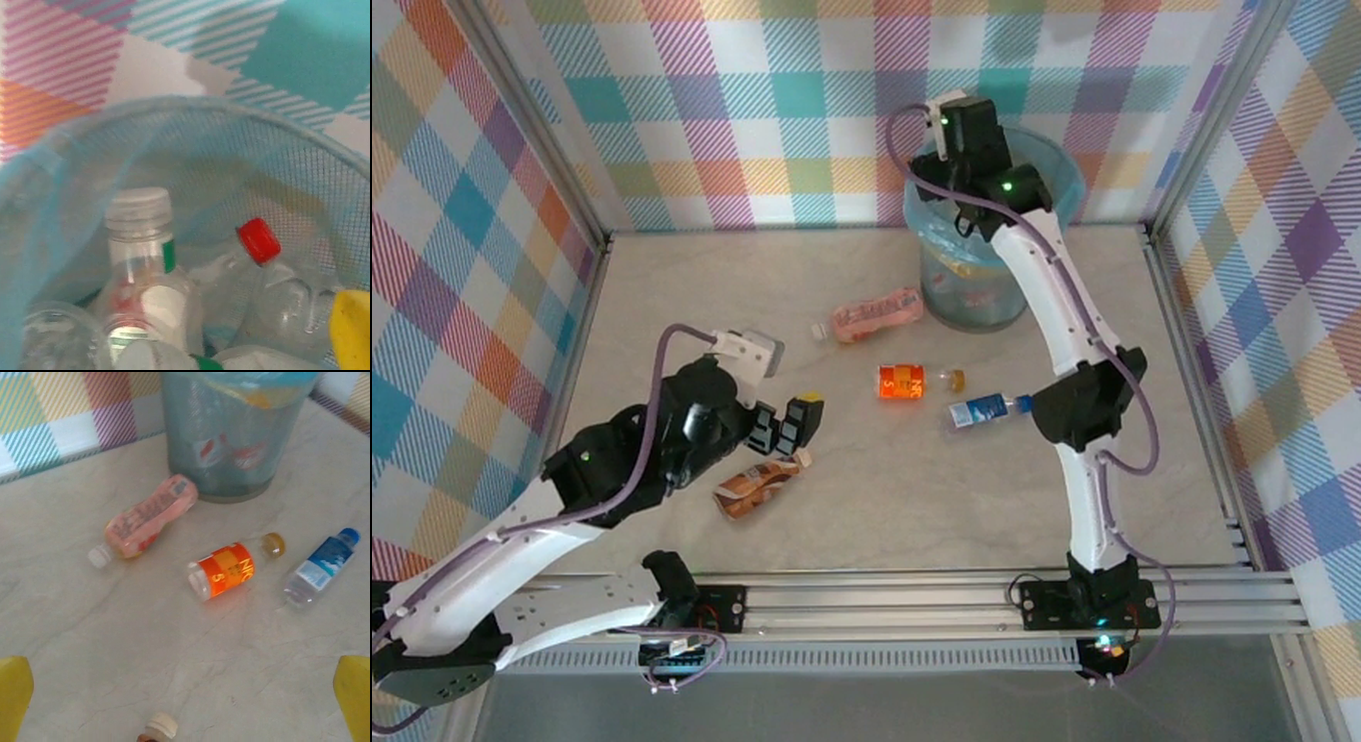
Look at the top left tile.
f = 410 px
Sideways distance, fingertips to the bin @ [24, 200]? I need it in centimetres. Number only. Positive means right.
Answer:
-5.0
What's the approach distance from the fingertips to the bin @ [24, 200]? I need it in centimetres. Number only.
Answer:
7.1
